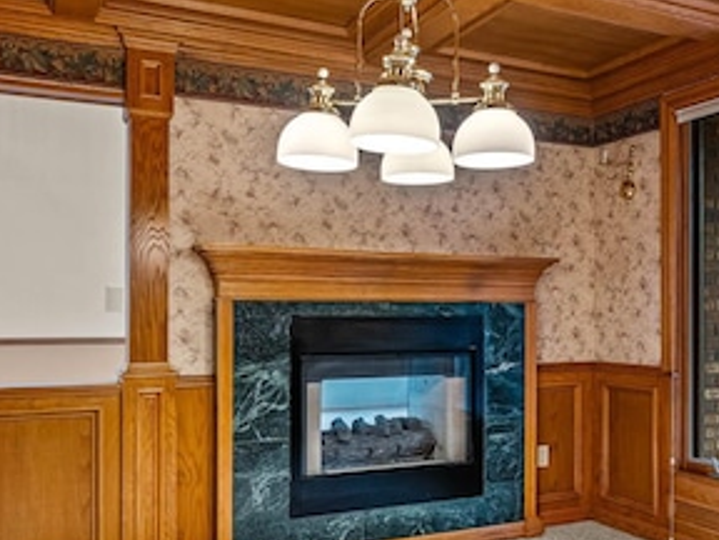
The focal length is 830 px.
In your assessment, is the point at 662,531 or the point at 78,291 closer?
the point at 662,531

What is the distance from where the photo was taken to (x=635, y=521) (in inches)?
173

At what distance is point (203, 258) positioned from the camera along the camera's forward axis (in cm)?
387

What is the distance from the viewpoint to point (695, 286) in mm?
4188

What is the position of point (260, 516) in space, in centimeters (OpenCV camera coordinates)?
(-45, 115, 387)

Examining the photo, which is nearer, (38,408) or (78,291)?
(38,408)

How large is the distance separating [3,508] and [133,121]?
175cm

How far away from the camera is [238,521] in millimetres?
3825

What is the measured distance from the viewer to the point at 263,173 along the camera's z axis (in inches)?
159

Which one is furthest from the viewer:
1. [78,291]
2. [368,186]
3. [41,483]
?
[78,291]

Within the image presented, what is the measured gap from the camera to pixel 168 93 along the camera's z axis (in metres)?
3.83

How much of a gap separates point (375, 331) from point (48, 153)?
3.80 meters

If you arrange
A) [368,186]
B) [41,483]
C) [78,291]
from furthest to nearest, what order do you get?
[78,291], [368,186], [41,483]

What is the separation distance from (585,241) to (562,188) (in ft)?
1.11

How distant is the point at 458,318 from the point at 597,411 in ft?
3.55

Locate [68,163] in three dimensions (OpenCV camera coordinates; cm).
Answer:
(-229, -83, 680)

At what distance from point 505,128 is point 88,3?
203cm

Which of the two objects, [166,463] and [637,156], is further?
[637,156]

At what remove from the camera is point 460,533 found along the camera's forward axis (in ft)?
13.9

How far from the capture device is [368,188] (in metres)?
4.26

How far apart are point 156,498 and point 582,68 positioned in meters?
3.13

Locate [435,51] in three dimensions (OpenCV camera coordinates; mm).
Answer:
(394, -1097, 4227)

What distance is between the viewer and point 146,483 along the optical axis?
12.2 feet
